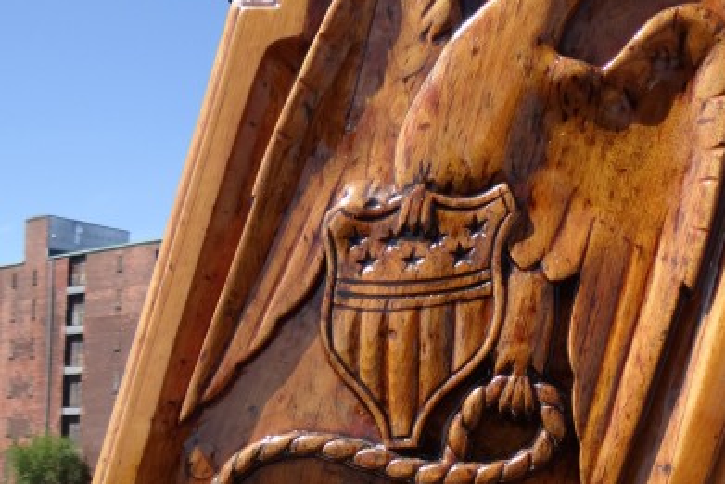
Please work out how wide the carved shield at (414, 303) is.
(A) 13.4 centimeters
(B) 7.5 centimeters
(A)
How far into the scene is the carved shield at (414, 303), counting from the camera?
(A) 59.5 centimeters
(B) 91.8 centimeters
(B)
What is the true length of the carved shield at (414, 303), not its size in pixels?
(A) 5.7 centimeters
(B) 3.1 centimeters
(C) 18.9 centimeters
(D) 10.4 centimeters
(C)
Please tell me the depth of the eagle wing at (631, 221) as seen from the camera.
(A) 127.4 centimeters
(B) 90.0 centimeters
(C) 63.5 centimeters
(B)
